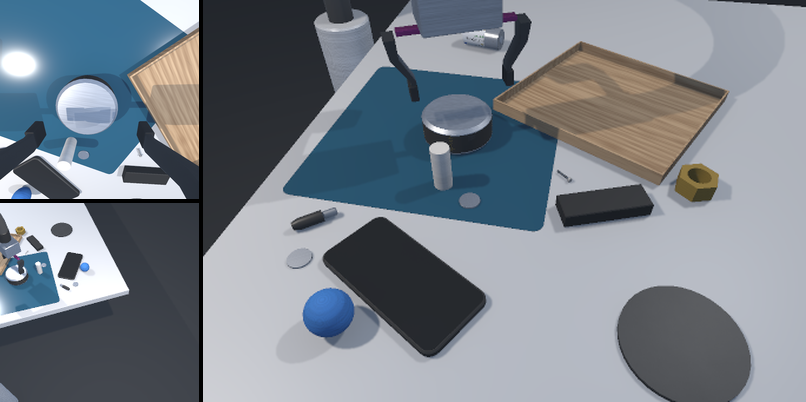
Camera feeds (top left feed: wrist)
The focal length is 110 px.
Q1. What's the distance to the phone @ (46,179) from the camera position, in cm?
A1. The depth of the phone @ (46,179) is 24.0 centimeters.

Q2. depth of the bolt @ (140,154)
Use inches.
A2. Relative to the camera, the bolt @ (140,154) sits at a depth of 8.7 inches.

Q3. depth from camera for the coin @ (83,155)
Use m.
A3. In camera coordinates, the coin @ (83,155) has a depth of 0.222 meters.

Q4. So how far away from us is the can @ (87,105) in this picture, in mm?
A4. The camera is separated from the can @ (87,105) by 144 millimeters.

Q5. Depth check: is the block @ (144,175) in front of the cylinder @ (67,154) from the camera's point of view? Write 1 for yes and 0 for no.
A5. 0

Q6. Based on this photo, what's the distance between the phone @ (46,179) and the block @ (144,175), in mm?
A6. Measured in 3D, the distance from the phone @ (46,179) to the block @ (144,175) is 210 millimeters.

